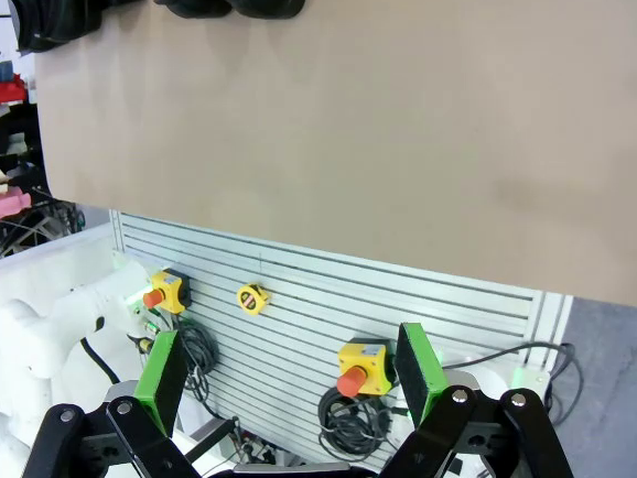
how wide would u say the tape measure at pixel (254, 296) is
=> 6 cm
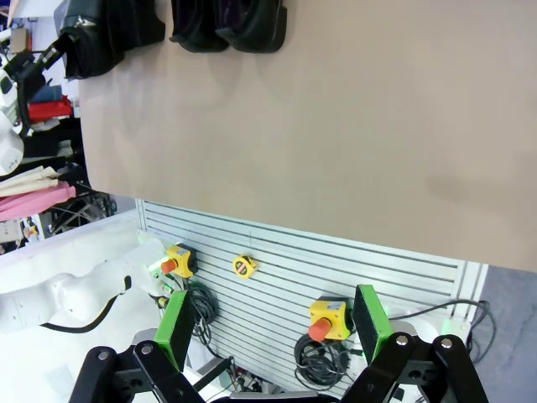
how wide would u say the yellow tape measure is
=> 6 cm
